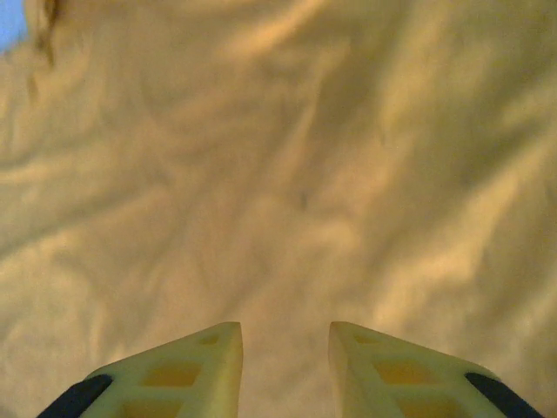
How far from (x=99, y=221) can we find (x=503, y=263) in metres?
0.210

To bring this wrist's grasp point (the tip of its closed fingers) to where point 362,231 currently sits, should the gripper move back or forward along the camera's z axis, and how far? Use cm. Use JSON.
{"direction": "forward", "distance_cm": 5.8}

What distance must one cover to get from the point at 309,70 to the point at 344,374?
0.402ft

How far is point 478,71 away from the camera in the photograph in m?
0.126

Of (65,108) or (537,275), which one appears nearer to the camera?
(537,275)

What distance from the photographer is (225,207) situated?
17.3cm

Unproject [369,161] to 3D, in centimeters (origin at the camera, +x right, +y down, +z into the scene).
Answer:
(3.8, -2.2, 14.5)

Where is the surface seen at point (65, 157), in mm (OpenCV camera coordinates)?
(-131, -34, 207)

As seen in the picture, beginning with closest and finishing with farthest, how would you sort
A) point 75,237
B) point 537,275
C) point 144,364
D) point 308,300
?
point 144,364, point 537,275, point 308,300, point 75,237

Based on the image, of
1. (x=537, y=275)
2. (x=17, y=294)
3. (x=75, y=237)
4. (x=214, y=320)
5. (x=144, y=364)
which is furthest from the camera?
(x=17, y=294)

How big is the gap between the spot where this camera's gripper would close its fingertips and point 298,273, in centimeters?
7.2

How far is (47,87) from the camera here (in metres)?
0.203

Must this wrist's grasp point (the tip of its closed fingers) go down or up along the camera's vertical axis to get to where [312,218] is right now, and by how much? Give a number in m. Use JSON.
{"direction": "up", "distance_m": 0.032}

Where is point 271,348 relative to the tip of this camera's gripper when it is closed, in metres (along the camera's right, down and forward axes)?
(-0.005, 0.036, 0.083)

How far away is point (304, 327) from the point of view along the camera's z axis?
0.167 m

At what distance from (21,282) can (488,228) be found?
29.0 centimetres

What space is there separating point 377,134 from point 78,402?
0.131 m

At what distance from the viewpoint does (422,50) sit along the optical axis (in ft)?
0.432

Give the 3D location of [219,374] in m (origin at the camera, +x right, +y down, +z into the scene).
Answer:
(-0.012, 0.032, 0.067)

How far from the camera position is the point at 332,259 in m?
0.157

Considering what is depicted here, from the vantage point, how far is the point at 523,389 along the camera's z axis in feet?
0.450

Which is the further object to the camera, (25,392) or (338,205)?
(25,392)

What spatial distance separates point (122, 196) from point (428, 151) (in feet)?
0.533

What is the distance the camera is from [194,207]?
17.9 centimetres

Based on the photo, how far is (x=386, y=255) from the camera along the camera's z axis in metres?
0.148

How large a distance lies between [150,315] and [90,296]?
4.7 cm

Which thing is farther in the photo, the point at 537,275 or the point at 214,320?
the point at 214,320
